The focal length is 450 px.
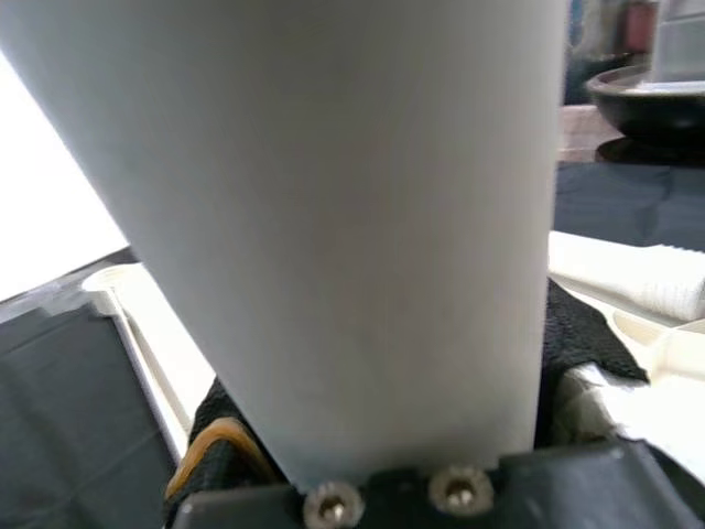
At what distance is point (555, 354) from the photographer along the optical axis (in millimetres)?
64

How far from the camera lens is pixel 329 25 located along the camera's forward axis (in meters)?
0.037

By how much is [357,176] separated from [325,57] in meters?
0.011

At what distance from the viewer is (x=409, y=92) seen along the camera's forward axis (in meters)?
0.041

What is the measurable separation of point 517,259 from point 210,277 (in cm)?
3.7

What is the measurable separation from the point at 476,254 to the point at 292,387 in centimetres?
3.0

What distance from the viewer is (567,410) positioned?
0.064 meters

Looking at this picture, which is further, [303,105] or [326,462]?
[326,462]

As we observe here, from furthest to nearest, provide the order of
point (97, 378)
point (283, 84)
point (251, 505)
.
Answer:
point (97, 378), point (251, 505), point (283, 84)

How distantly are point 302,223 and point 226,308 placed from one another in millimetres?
17

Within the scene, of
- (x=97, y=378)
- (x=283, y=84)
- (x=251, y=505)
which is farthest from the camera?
(x=97, y=378)

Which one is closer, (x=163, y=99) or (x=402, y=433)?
(x=163, y=99)

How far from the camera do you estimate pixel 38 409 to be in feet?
0.983

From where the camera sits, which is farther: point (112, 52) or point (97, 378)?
point (97, 378)

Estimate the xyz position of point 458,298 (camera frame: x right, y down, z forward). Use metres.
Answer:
(0.013, 0.005, 0.055)

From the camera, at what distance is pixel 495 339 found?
2.40 inches

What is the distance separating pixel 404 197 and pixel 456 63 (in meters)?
0.013

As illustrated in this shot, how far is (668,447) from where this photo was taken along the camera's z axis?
6.3 cm

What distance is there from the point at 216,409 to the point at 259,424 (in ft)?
0.035

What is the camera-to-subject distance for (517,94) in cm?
4.5

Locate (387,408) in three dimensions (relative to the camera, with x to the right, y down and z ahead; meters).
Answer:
(0.004, 0.021, 0.062)

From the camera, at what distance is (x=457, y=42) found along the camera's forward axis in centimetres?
4.0

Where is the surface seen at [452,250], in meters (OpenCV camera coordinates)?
(0.011, -0.001, 0.051)
